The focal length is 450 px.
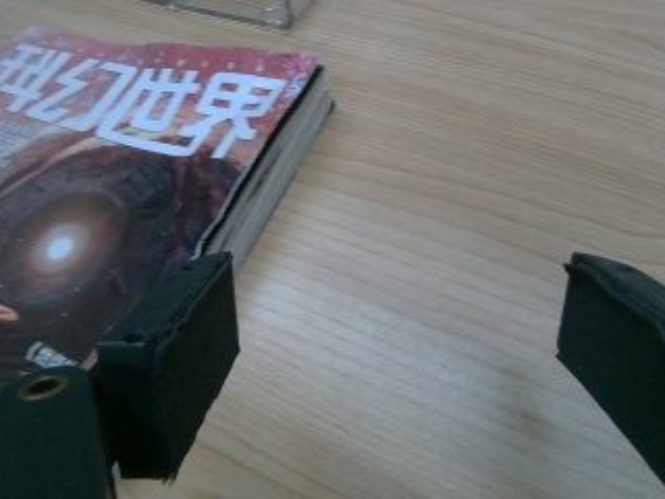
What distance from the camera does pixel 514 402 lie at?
0.131 metres

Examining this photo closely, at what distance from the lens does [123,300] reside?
0.154 metres

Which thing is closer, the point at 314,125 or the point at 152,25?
the point at 314,125

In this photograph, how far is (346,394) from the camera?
14.2 cm

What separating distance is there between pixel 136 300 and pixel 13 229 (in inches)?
2.71

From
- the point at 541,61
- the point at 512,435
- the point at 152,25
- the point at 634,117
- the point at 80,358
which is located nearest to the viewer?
the point at 512,435

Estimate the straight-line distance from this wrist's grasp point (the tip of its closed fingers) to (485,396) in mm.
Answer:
53

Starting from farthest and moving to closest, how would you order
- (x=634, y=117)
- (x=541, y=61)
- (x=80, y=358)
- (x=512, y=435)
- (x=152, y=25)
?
(x=152, y=25) → (x=541, y=61) → (x=634, y=117) → (x=80, y=358) → (x=512, y=435)

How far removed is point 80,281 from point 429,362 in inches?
4.82

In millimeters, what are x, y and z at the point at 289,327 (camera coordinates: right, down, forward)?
(-14, 27, 155)

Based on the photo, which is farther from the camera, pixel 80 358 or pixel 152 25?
pixel 152 25

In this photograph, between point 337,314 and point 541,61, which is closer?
point 337,314

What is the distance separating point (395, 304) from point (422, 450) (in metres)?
0.046

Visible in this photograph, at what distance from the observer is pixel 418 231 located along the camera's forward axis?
0.163 meters

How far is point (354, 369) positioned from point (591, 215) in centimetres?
9.8

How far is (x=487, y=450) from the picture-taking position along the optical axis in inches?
4.99

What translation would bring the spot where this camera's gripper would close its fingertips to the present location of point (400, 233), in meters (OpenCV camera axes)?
(0.009, -0.012, 0.052)

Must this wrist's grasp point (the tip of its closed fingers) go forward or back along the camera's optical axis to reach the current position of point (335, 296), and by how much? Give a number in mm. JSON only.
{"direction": "forward", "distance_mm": 46}

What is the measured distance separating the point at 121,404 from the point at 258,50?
16.5 centimetres

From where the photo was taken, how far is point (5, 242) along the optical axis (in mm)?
178

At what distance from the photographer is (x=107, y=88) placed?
8.33 inches

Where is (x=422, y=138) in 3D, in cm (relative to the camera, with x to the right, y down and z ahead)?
(3.7, -4.5, 18.2)

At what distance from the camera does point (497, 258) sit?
0.152 m

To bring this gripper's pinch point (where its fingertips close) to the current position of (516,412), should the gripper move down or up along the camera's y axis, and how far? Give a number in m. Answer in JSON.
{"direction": "down", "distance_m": 0.042}

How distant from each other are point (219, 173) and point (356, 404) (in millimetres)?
93

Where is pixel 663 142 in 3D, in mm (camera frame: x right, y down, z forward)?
(124, -40, 160)

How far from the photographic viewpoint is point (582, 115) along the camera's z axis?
0.173 m
